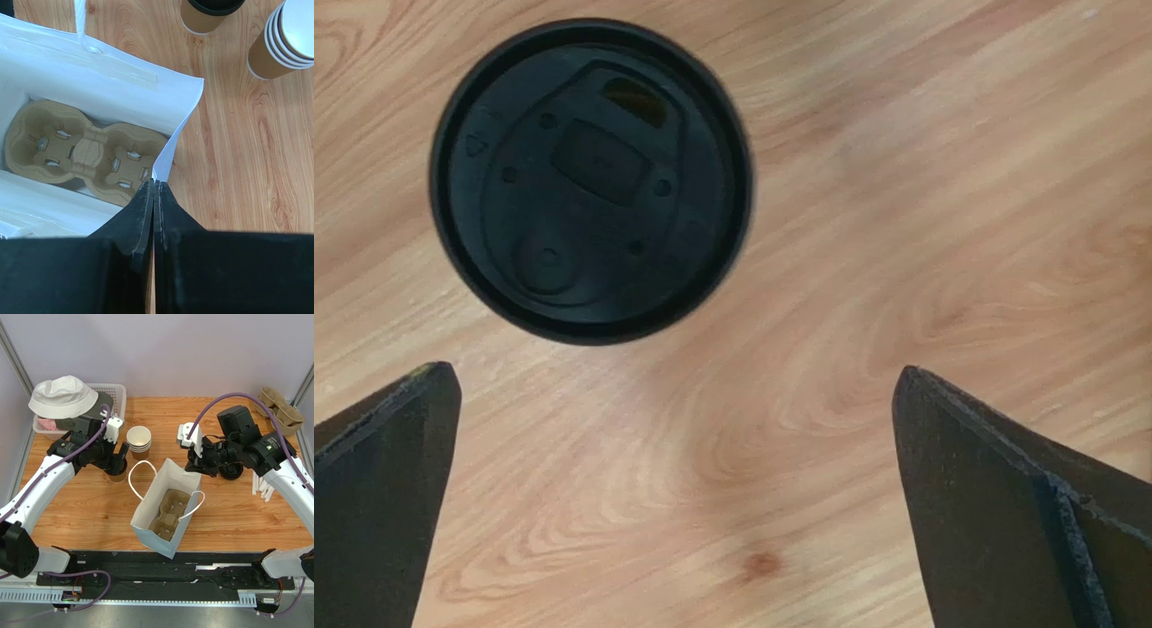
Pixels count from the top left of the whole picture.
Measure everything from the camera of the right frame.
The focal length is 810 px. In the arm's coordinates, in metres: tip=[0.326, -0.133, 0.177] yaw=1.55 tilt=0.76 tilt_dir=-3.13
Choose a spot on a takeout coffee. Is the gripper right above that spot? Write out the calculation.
Takeout coffee: pixel (591, 180)
Spot straight below the gripper: (683, 324)
Offset right in the picture ≈ -0.025 m
Offset up in the picture ≈ 0.038 m
Picture right, in the arm's axes = (cos(yaw), sin(yaw)) = (cos(1.55), sin(1.55)) = (0.021, 1.000)
Picture up, in the arm's axes = (-sin(yaw), cos(yaw)) = (-1.000, 0.021)
Move = offset right × picture right + offset up × picture up = -0.025 × (0.021, 1.000) + 0.038 × (-1.000, 0.021) = (-0.039, -0.024) m
Goal = tip + move = (0.326, -0.133) + (-0.039, -0.024) = (0.287, -0.157) m
Length of the move = √((-0.039)² + (-0.024)²) = 0.046 m
Lined up (within 0.02 m)? 0.046 ≥ 0.02, so no
